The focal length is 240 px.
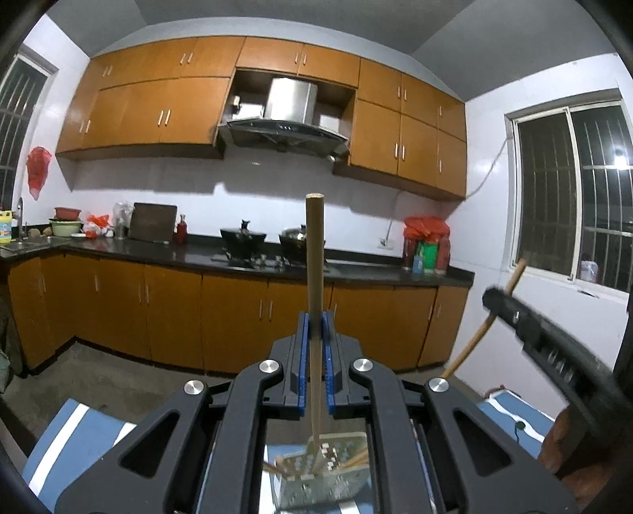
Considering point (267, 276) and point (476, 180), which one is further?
point (476, 180)

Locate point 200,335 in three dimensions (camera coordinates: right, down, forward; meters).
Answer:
(-0.691, 0.472, 1.303)

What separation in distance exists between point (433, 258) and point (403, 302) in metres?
0.65

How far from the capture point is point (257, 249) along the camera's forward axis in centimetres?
157.4

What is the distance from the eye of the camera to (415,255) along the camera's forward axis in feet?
6.55

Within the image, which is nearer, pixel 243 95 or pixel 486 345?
pixel 486 345

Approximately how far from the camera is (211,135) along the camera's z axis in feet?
4.38

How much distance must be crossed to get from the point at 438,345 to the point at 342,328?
34.73 inches

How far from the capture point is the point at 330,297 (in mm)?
1439

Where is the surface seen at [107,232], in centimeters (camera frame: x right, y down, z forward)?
(-170.8, -19.8, 145.8)

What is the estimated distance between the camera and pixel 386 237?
208.9 cm

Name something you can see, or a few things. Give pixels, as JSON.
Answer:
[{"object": "perforated utensil holder", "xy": [336, 475]}]

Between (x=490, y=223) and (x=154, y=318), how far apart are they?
8.043 ft

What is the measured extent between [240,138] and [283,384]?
5.883ft

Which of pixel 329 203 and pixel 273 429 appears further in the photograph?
pixel 329 203

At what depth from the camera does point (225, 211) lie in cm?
177.4

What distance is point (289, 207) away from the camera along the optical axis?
1879 mm

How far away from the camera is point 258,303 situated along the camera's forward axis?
1351 mm
